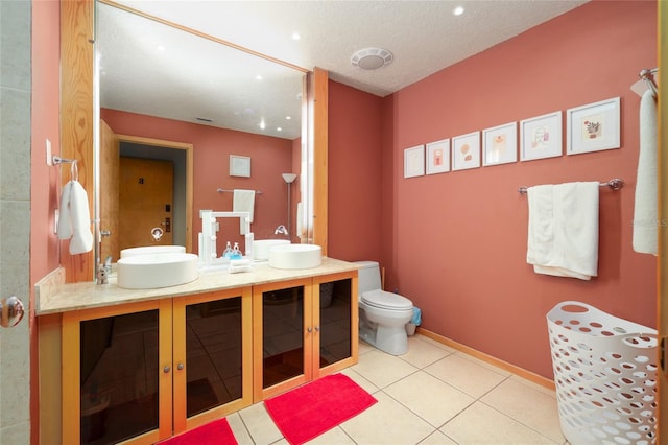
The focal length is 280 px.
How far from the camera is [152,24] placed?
72.1 inches

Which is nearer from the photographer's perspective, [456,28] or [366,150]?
[456,28]

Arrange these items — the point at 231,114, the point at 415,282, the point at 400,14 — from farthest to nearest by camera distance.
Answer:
the point at 415,282 > the point at 231,114 > the point at 400,14

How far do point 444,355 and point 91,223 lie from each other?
2672mm

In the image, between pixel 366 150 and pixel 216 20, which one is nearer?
pixel 216 20

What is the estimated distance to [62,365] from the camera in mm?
1238

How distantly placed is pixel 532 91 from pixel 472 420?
2.17 m

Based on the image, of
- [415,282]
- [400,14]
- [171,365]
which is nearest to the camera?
[171,365]

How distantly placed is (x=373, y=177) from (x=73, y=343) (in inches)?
102

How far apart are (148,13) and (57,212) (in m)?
1.37

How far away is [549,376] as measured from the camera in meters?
1.87

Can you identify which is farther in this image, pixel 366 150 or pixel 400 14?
pixel 366 150

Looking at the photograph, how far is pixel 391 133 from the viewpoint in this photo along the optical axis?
2.96m

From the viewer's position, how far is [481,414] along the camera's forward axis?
1.65 meters

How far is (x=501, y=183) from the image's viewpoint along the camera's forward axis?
213cm

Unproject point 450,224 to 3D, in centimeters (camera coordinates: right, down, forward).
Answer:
(102, 1, 246)

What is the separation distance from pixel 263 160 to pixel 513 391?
2.48 m

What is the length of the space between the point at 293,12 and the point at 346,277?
72.7 inches

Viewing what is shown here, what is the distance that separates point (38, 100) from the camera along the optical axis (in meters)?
1.15

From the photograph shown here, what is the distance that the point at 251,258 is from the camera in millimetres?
2150

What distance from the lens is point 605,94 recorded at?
166 cm

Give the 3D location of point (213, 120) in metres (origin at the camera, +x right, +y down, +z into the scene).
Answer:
(-0.91, -0.77, 2.11)

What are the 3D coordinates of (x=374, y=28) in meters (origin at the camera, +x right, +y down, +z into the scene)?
(0.28, -1.36, 1.96)
